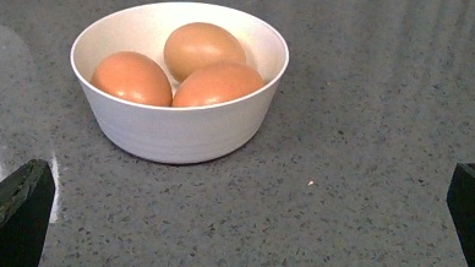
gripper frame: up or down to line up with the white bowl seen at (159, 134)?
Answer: down
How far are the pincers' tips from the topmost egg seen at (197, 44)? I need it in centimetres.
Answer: 19.1
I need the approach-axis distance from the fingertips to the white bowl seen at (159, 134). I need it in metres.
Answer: 0.109
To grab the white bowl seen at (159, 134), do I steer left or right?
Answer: left
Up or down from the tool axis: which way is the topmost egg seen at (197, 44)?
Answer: down
